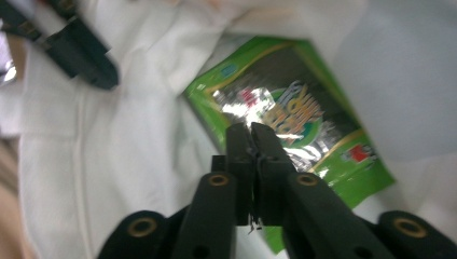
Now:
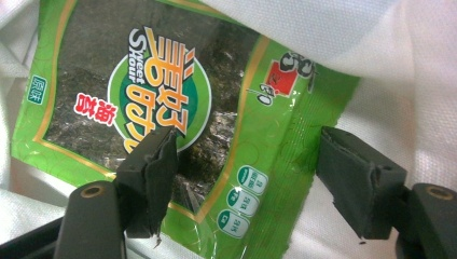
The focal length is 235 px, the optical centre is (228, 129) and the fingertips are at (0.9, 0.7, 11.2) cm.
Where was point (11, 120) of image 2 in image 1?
[202, 69]
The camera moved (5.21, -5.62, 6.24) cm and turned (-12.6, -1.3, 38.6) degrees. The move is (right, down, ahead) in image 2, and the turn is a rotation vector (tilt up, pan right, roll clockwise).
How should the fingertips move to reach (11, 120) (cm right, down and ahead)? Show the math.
Match in image 1: (202, 69)
Lens distortion: small
Corrected for the turn = (202, 69) rotated by (12.6, 1.3, -38.6) degrees = (154, 45)
Parallax in x = 154 - 11 = 143 px
Pixels from centre = 154 - 228 = -74 px
Depth = (focal length * move right - pixels from centre * move ahead) / parallax = (235 * 5.21 - (-74) * 6.24) / 143 = (1224.35 - (-461.76)) / 143 = 1686.11 / 143 = 11.8 cm
Right of the camera = (x - centre x) * depth / focal length = (11 - 228) * 11.8 / 235 = -10.9 cm
Down from the camera = (y - centre y) * depth / focal length = (120 - 129) * 11.8 / 235 = -0.5 cm
Offset = (right, down, depth) - fingertips = (-10.9, -0.5, 11.8) - (0.9, 0.7, 11.2) = (-11.8, -1.2, 0.6) cm
Between the fingers? no
